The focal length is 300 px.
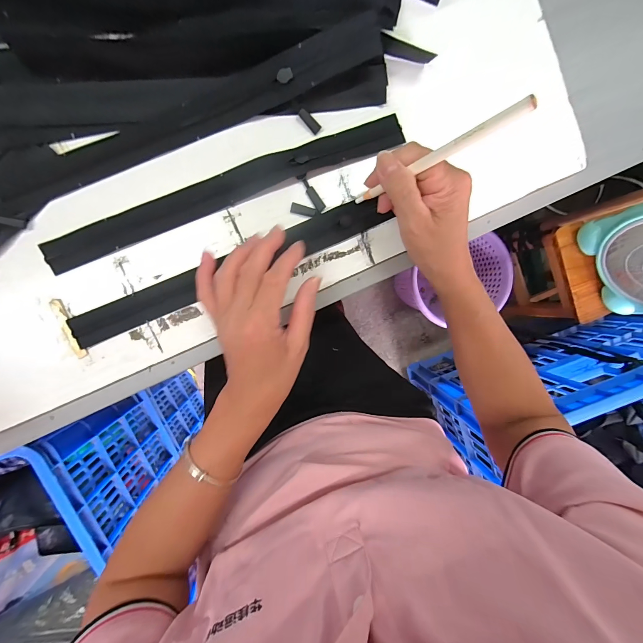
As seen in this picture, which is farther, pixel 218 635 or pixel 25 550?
pixel 25 550

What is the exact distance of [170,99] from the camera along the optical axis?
263 mm

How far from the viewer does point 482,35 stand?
0.289 metres

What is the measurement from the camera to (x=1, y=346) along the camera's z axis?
284mm

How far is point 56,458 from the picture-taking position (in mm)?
462

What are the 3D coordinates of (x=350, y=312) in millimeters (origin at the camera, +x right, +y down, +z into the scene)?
(103, -30, 1046)

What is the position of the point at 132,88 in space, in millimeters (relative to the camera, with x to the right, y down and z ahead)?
(-164, -201, 258)

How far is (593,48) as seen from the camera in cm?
34.9

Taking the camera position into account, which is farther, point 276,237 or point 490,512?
point 276,237

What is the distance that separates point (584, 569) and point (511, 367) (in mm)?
188

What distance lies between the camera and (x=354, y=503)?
253mm

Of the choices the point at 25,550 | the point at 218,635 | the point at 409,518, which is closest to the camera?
the point at 218,635

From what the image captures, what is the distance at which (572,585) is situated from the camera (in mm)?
157

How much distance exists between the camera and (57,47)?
252mm

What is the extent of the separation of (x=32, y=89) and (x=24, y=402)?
284mm

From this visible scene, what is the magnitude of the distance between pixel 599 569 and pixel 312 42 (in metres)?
0.406

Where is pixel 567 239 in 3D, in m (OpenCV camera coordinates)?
(0.538, -0.179, 0.651)

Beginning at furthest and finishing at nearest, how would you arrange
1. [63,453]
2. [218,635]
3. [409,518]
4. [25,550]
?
[25,550] → [63,453] → [409,518] → [218,635]

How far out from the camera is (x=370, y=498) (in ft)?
0.828

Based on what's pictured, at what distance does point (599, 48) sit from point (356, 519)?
570 mm

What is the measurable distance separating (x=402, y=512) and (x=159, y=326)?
0.271 meters

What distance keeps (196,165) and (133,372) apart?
0.689 feet

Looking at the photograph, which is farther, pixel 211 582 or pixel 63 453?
pixel 63 453
